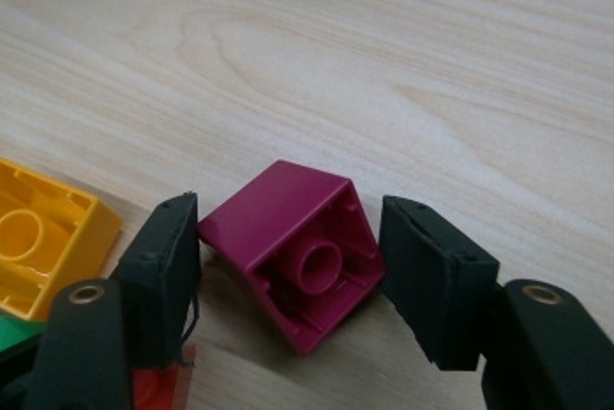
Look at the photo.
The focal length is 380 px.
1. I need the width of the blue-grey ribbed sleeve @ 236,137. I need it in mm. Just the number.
not in frame
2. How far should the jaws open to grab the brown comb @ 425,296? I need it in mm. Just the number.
not found
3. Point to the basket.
not in view
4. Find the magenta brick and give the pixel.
281,205
